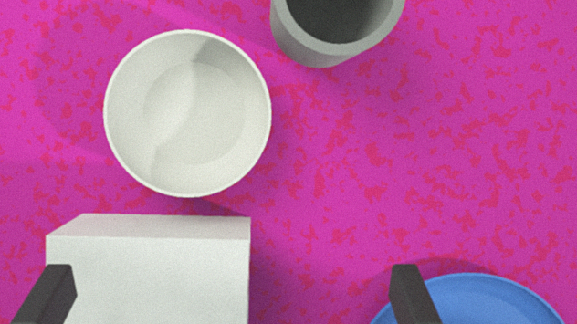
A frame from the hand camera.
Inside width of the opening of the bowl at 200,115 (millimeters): 80
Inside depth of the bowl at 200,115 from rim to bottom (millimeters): 25
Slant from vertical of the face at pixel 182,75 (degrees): 90
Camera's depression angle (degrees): 83
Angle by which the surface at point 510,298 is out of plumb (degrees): 72
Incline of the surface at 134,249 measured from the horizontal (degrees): 0
